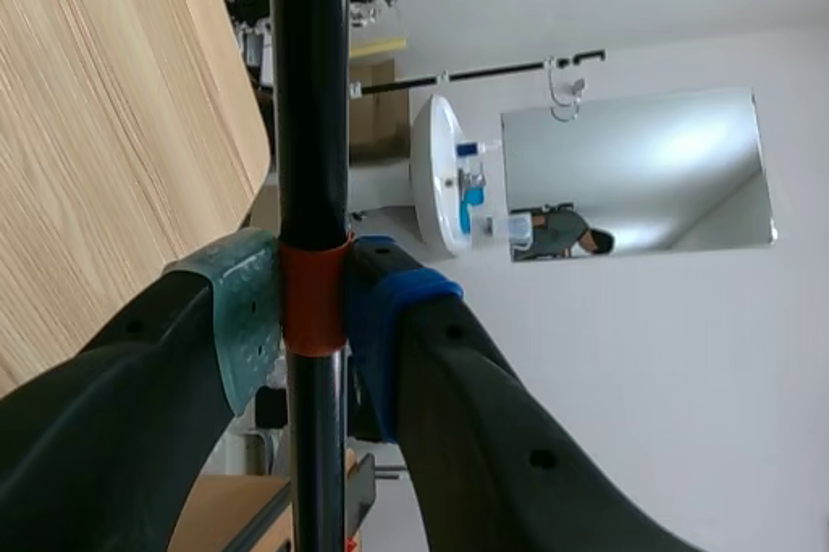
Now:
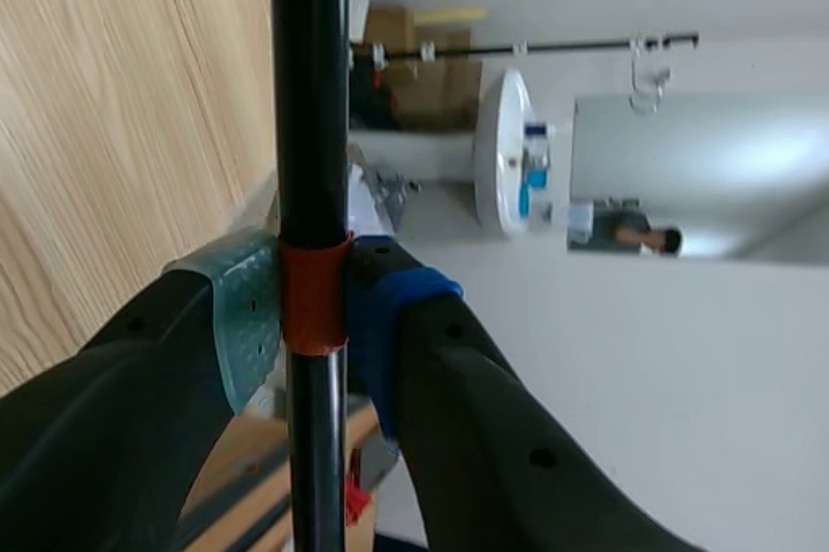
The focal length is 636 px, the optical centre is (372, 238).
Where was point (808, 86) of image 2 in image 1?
[709, 81]
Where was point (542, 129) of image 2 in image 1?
[473, 148]
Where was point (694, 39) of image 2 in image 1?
[600, 54]
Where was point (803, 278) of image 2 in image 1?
[730, 259]
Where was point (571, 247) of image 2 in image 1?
[514, 257]
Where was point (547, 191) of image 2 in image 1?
[485, 206]
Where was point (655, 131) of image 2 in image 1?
[578, 138]
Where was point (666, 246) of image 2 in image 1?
[598, 248]
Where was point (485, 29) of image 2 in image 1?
[407, 63]
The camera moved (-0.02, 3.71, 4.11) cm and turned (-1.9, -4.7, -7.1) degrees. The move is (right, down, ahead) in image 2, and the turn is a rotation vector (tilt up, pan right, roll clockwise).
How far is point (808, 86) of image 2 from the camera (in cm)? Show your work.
Match in image 1: (709, 81)
Lens distortion: too large to triangulate
Estimated depth ~ 207.9 cm
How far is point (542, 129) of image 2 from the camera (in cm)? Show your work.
Match in image 1: (473, 148)
Lens distortion: small
Corrected for the turn = (473, 148) rotated by (1.9, 4.7, 7.1) degrees = (540, 141)
Shift in y = 141 - 129 = 12 px
Pixels from centre = 141 - 238 = -97 px
Depth = (focal length * move down - pixels from centre * move ahead) / shift = (636 * 3.71 - (-97) * 4.11) / 12 = (2359.56 - (-398.67)) / 12 = 2758.23 / 12 = 229.9 cm
